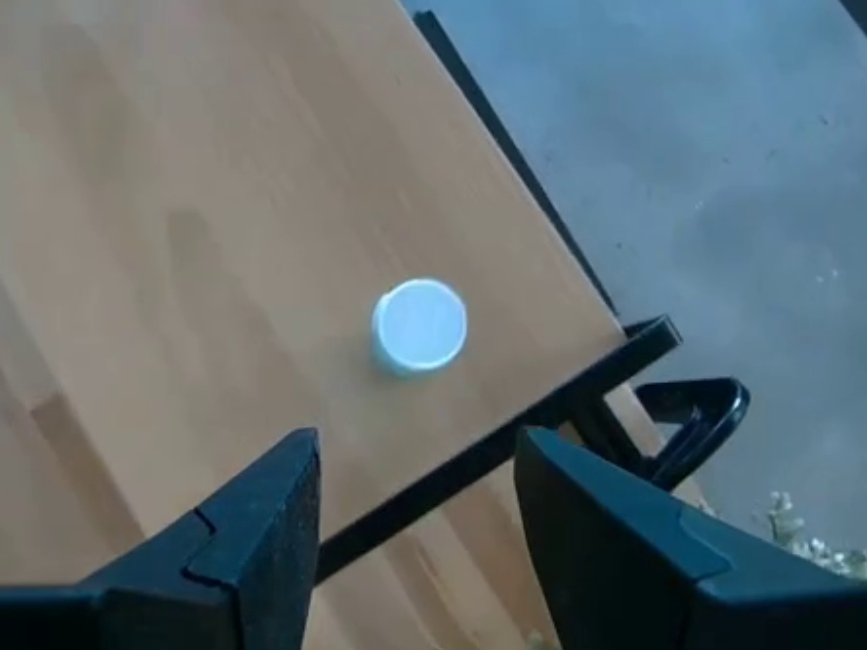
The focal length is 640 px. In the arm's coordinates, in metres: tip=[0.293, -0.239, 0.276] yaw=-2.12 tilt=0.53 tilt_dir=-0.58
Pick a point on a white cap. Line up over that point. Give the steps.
White cap: at (418, 313)
Where the gripper would land: (389, 450)
Gap right in the image ≈ 0.005 m
Gap up in the image ≈ 0.039 m
Image right, in the arm's axes = (cos(yaw), sin(yaw)) = (cos(-2.12), sin(-2.12)) = (-0.522, -0.853)
Image up, in the arm's axes = (-sin(yaw), cos(yaw)) = (0.853, -0.522)
Move = gap right × image right + gap up × image up = 0.005 × (-0.522, -0.853) + 0.039 × (0.853, -0.522) = (0.031, -0.025) m
New position = tip + move = (0.293, -0.239) + (0.031, -0.025) = (0.324, -0.264) m
Distance to move = √(0.031² + (-0.025)²) = 0.040 m
Lined up already (within 0.02 m)? 0.040 ≥ 0.02, so no
